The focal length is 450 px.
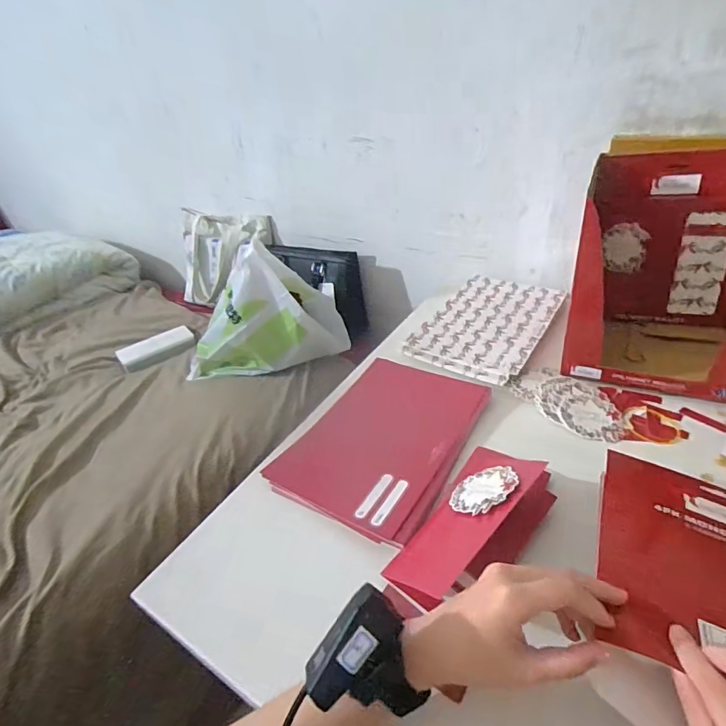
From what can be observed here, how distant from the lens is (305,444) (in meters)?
0.561

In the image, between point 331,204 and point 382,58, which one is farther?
point 331,204

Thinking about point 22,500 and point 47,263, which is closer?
point 22,500

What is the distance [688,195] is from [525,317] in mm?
266

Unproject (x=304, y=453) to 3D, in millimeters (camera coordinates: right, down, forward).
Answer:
(-71, 111, 548)

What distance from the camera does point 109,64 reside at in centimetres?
116.7

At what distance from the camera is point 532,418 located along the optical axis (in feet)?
1.827

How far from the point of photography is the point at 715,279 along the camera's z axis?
0.627 meters

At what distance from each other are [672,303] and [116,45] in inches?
55.33

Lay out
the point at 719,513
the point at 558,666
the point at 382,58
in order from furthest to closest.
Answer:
1. the point at 382,58
2. the point at 719,513
3. the point at 558,666

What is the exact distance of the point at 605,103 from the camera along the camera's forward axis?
26.23 inches

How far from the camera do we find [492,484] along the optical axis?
439mm

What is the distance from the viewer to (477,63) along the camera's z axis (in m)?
0.717

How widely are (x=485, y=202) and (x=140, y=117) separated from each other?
0.993 meters

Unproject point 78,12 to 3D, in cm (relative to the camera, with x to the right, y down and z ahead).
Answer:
(-69.2, -85.3, 109.3)

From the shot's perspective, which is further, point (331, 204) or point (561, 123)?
point (331, 204)

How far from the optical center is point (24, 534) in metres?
0.641

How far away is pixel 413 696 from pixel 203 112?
1.334 metres

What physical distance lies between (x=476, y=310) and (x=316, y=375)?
34.4cm

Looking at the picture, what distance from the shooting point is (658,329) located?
679 mm

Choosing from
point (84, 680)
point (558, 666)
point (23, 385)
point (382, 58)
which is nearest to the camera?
point (558, 666)

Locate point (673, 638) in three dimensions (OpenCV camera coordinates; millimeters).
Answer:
(195, 172, 281)

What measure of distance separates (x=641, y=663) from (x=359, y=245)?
90.5 centimetres
